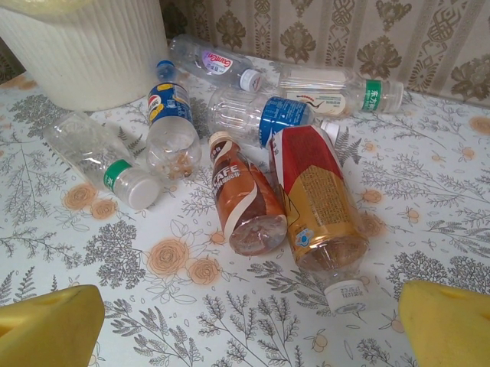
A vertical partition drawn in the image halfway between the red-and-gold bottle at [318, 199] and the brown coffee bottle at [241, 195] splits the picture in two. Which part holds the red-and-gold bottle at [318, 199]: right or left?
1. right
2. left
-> 1
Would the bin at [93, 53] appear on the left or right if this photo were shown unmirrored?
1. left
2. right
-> 1
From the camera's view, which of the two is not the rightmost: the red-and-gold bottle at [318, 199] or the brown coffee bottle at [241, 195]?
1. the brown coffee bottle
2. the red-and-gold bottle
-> 1
